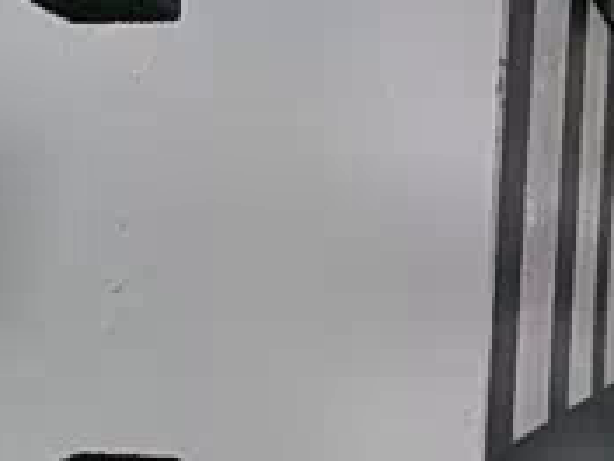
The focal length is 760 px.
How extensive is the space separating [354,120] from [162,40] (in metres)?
0.146

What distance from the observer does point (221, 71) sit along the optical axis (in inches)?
13.25

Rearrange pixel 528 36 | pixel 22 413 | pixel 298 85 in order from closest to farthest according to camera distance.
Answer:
pixel 22 413 → pixel 298 85 → pixel 528 36

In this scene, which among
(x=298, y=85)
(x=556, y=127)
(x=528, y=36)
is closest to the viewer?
(x=298, y=85)

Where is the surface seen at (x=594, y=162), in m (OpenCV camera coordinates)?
(1.660, -0.398, 4.176)

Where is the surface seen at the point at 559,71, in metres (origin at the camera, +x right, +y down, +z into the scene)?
(1.202, -0.763, 3.470)

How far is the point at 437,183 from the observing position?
523 mm

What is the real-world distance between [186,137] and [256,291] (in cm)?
8.0

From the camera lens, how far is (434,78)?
1.674ft

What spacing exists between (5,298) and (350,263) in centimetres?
20.6

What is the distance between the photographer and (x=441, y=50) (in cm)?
51.9

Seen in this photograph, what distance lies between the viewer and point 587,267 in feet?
13.413

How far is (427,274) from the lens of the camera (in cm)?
51.1

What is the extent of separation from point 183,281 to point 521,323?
2.964 m

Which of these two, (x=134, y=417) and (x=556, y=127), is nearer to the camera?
(x=134, y=417)

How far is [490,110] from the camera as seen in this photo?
1.974 feet

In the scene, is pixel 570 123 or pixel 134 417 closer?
pixel 134 417

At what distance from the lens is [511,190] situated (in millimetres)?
2925

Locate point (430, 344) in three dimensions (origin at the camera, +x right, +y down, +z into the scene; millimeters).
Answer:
(86, 78, 518)

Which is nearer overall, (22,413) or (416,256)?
(22,413)

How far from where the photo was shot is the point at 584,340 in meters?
4.090

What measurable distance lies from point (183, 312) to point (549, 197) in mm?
3287

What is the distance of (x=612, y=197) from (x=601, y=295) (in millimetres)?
657
